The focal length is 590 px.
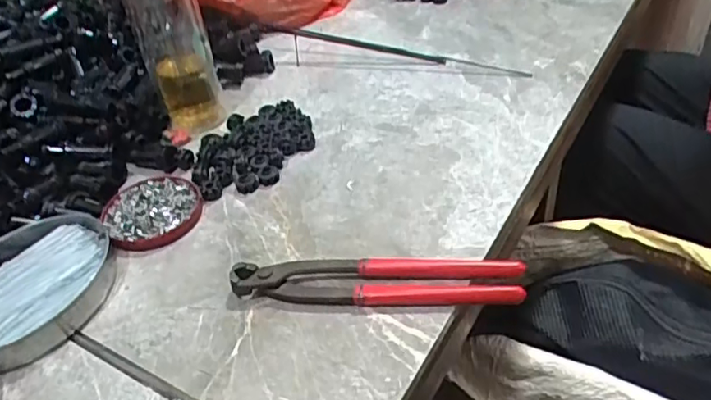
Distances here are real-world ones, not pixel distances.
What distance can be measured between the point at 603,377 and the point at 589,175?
0.29 m

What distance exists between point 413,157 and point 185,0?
10.17 inches

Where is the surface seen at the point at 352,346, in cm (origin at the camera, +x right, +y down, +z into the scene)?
(-0.2, 9.6, 38.4)

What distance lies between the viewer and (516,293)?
39.1 centimetres

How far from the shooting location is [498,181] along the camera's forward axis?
1.597 ft

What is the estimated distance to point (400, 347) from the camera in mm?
377

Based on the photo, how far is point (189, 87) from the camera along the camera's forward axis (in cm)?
59.7

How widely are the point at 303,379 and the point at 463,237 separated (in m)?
0.16

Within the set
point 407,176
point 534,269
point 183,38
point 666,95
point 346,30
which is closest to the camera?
point 407,176

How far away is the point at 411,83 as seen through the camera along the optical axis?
618 millimetres

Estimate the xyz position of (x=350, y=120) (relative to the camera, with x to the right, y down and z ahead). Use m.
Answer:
(-0.004, -0.079, 0.584)

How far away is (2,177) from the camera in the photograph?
0.52 meters

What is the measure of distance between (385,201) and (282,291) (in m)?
0.12

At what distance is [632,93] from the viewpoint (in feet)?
2.81

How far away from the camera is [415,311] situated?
15.66 inches

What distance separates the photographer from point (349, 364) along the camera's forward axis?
37.4 centimetres

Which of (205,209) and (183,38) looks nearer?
(205,209)

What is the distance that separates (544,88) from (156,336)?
16.49 inches

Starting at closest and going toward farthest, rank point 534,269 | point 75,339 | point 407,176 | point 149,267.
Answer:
point 75,339 < point 149,267 < point 407,176 < point 534,269

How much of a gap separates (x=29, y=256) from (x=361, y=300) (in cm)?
26.7

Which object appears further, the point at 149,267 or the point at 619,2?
the point at 619,2

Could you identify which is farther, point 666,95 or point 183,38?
point 666,95

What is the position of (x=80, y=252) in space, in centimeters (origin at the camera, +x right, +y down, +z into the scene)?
(-21.4, 4.1, 45.9)
